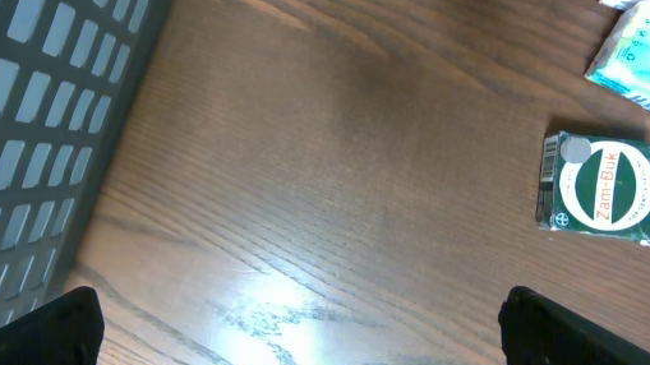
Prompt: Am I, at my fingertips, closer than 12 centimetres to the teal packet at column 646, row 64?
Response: No.

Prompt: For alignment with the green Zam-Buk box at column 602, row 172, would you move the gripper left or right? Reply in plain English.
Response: To reach the green Zam-Buk box, the hand has to go right.

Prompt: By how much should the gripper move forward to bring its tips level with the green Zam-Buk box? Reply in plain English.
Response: Looking down the gripper's axis, the fingertips are behind the green Zam-Buk box by 15.8 centimetres.

